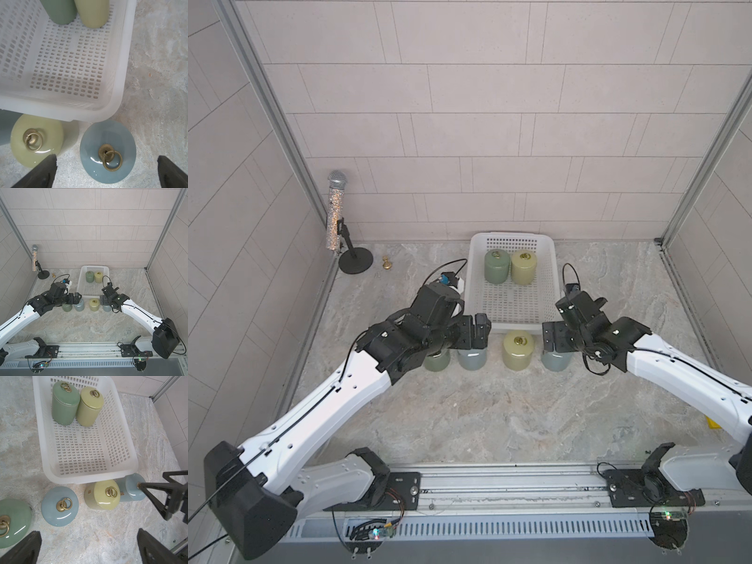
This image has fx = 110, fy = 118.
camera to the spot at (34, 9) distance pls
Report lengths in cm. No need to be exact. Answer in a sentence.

Seen from the camera, the spot at (34, 9) lies at a depth of 30 cm.

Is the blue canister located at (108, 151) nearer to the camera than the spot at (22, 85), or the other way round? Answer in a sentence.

Of the spot at (22, 85) and the blue canister located at (108, 151), nearest the camera position is the blue canister located at (108, 151).

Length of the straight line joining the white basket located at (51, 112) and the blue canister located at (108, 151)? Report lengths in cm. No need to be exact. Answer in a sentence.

Taking depth into account, the white basket located at (51, 112) and the blue canister located at (108, 151) are 9 cm apart.

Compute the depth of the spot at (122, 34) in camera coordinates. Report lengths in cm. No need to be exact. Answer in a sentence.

The z-distance from the camera to the spot at (122, 34) is 16 cm.

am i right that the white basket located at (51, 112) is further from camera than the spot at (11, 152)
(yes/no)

no

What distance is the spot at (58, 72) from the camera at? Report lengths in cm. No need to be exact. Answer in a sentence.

The spot at (58, 72) appears at a camera distance of 28 cm.

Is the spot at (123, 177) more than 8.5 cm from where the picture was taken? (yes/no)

yes

